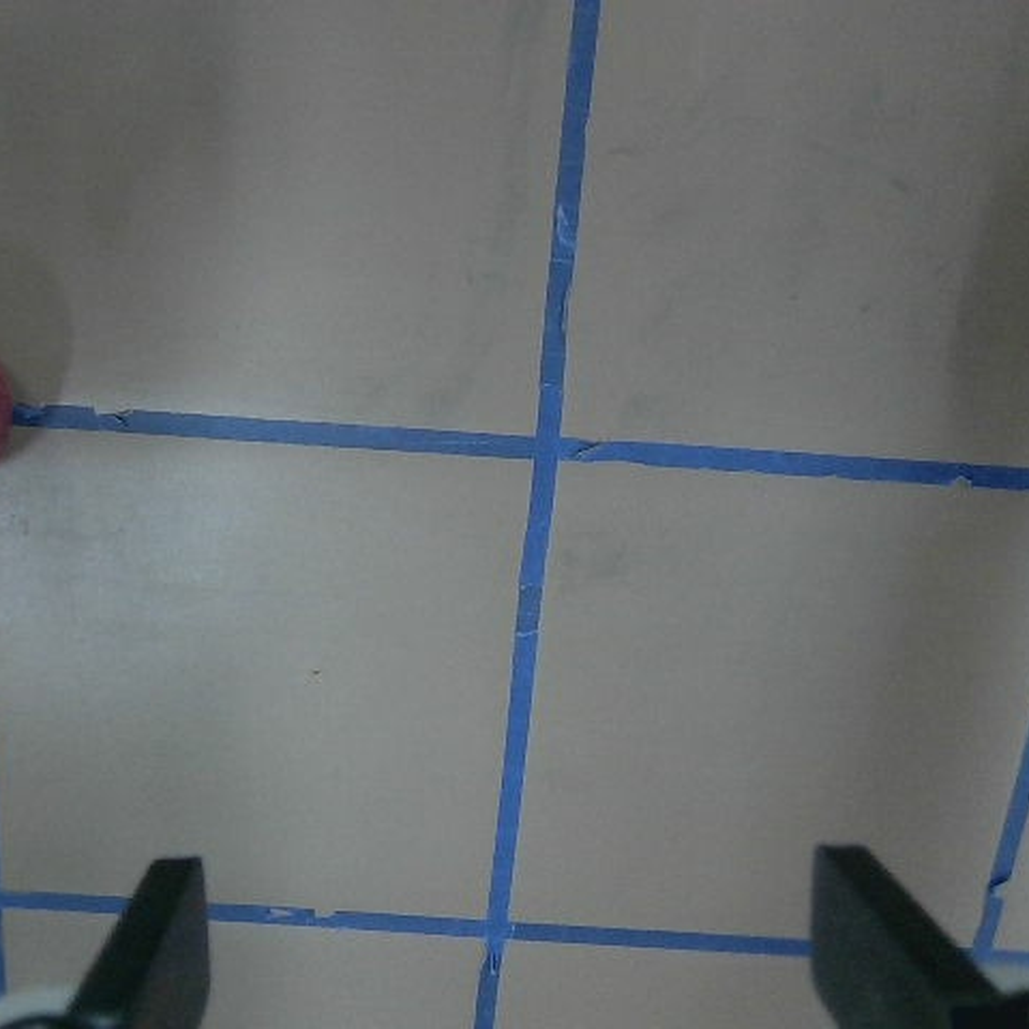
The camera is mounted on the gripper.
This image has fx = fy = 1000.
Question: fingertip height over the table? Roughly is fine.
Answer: ~27 centimetres.

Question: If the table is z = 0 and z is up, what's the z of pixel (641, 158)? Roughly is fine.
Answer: ~0 centimetres.

